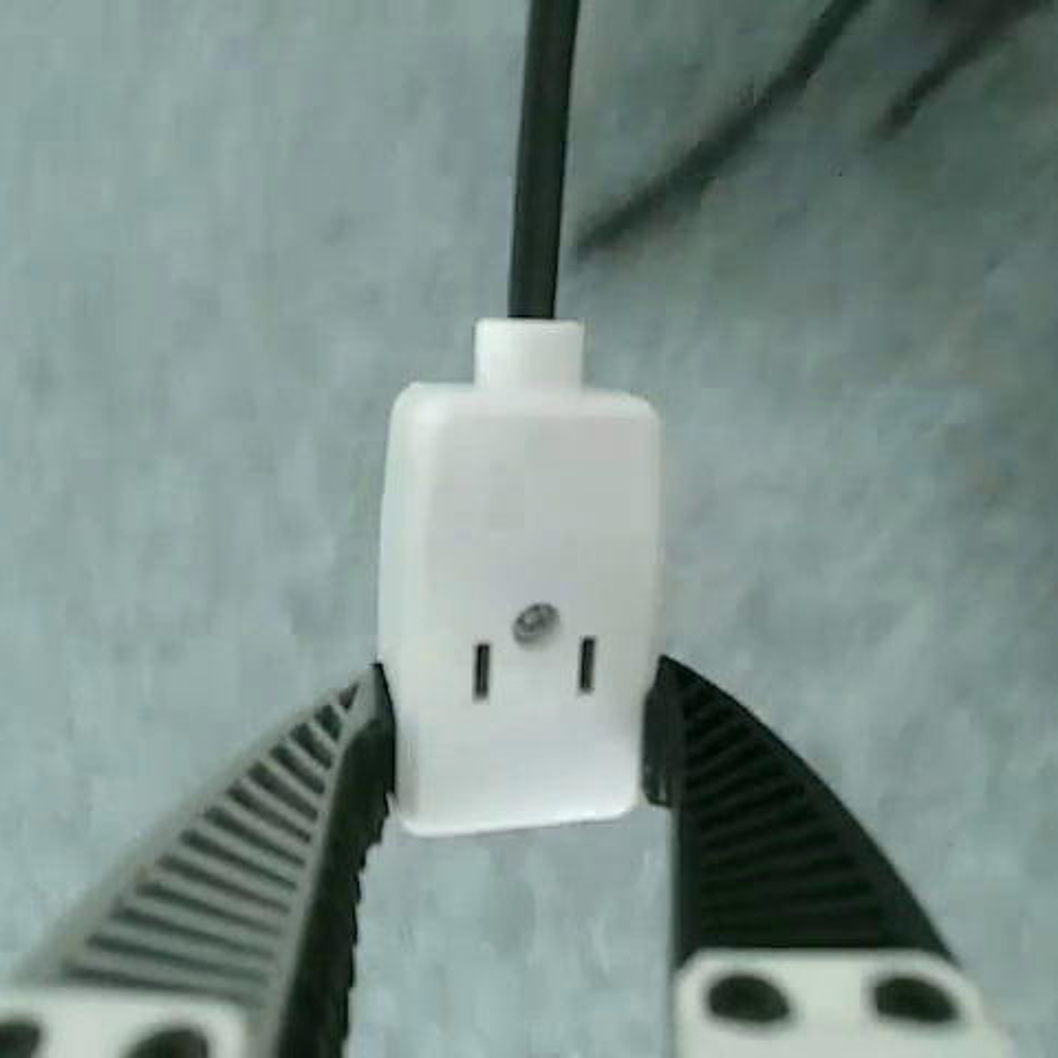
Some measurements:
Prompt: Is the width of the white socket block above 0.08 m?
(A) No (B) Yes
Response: A

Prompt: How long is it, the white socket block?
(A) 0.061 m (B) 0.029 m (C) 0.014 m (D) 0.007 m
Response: A

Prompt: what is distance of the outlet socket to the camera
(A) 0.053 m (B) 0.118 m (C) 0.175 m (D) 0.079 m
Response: B

